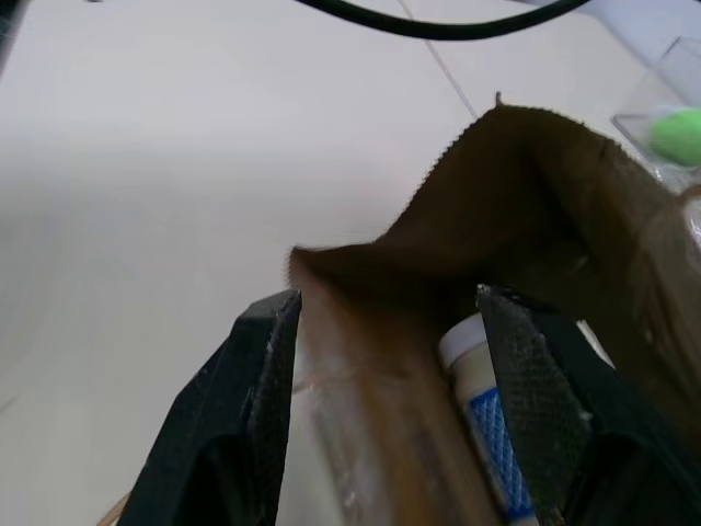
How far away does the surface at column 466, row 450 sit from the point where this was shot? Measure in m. 0.161 metres
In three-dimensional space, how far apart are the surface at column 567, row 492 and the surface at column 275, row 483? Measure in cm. 4.5 centimetres
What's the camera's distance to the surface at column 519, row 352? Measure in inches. 3.1 inches
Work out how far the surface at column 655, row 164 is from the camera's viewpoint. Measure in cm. 43.8 centimetres
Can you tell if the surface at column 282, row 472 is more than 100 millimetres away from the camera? No
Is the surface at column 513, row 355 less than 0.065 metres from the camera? No
